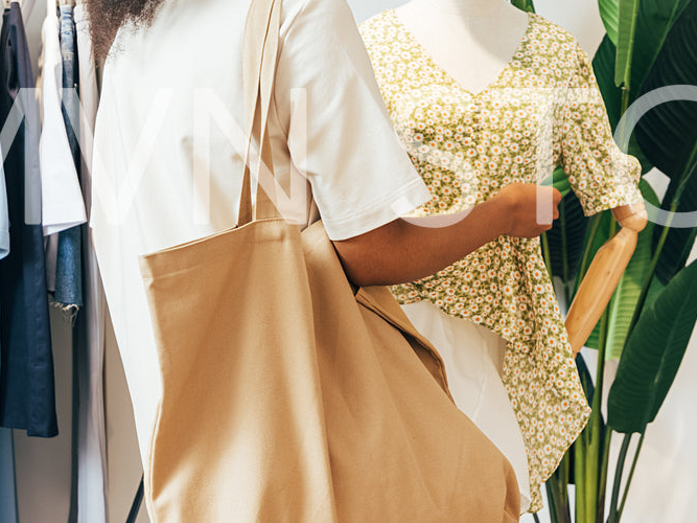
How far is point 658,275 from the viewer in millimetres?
1864

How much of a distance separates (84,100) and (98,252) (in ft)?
2.01

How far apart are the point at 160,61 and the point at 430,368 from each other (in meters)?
0.42

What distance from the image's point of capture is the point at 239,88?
35.9 inches

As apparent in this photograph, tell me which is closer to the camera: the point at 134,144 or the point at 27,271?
the point at 134,144

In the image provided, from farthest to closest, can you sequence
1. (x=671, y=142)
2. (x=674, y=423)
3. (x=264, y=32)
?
1. (x=674, y=423)
2. (x=671, y=142)
3. (x=264, y=32)

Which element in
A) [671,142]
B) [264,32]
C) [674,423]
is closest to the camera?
[264,32]

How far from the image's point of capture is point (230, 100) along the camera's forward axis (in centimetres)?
91

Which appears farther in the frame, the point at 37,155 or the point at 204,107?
the point at 37,155

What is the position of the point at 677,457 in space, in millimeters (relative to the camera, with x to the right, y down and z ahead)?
(728, 430, 2195)

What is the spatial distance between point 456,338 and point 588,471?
66cm

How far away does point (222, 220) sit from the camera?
0.97 meters

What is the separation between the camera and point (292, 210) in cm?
99

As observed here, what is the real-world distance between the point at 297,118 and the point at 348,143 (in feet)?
0.18

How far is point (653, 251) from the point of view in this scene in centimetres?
184

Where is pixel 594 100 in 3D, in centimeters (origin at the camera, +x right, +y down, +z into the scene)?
(36, -23, 141)

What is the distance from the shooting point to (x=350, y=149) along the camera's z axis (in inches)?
36.6

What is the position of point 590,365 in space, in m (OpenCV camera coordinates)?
(0.53, 0.23, 2.18)

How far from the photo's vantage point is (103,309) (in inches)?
76.0

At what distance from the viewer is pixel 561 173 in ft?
5.51

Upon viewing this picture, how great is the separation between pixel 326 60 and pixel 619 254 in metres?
0.63

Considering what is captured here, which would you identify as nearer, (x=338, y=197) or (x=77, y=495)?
(x=338, y=197)

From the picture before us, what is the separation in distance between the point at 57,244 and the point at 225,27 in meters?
0.96
